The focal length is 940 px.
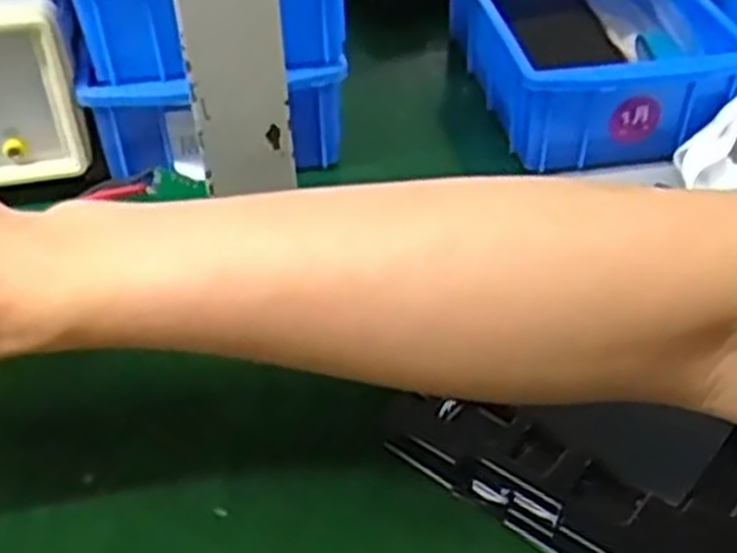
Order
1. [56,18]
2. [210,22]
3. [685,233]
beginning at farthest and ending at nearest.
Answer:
[56,18] > [210,22] > [685,233]

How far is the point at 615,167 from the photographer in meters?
0.516

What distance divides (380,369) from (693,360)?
9.7 centimetres

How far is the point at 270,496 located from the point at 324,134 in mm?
229

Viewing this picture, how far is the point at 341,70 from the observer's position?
485 millimetres

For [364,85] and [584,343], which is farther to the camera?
[364,85]

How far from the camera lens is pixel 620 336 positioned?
0.272 meters

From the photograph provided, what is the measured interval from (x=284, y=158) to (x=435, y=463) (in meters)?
0.155

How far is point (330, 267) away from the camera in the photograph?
28.2 cm

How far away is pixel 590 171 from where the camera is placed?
51.4cm

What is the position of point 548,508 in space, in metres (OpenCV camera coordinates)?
(0.065, 0.084, 0.334)

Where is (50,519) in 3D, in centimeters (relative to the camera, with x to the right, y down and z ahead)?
(-11.4, 8.8, 34.6)

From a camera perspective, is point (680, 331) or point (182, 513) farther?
point (182, 513)

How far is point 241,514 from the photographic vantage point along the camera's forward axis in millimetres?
345

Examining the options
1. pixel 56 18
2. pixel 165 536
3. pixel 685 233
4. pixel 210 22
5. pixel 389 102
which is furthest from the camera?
pixel 389 102

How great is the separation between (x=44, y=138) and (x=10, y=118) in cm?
1.8

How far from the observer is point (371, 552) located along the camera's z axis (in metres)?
0.330

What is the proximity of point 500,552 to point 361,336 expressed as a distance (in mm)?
104

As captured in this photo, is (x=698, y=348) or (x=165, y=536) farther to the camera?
(x=165, y=536)

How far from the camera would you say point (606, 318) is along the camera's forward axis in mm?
270

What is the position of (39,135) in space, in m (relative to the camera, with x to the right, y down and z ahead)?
(-0.167, -0.072, 0.490)

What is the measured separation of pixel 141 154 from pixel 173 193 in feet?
0.107

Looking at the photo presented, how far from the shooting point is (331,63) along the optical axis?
0.485 meters
